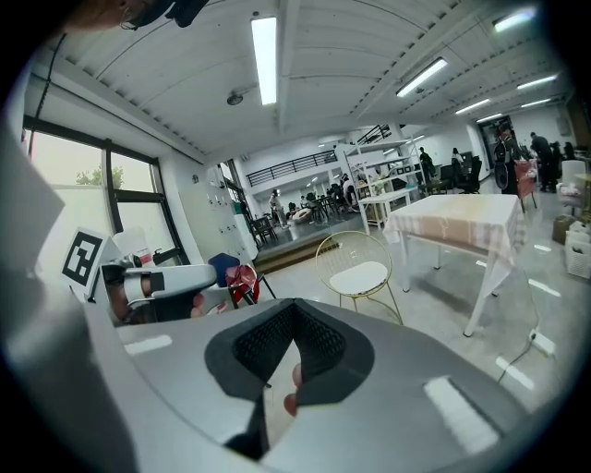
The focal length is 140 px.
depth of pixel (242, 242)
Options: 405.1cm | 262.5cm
262.5cm
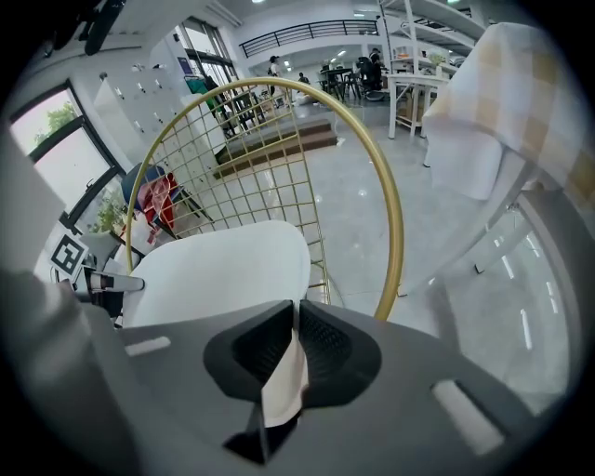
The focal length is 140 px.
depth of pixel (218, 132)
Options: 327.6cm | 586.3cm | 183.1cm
183.1cm
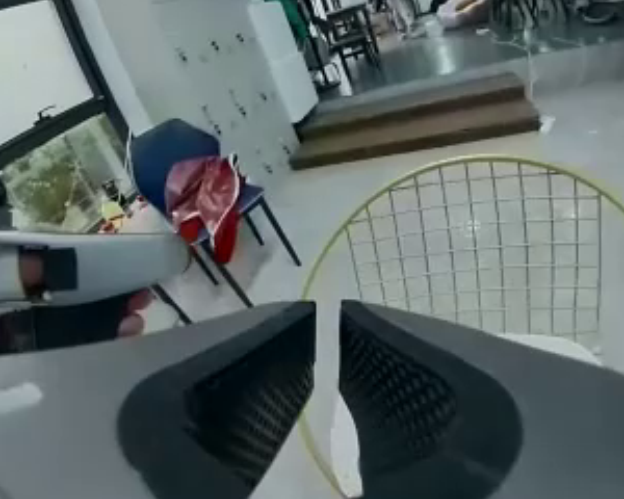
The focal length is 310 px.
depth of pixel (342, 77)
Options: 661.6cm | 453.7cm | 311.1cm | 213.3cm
311.1cm
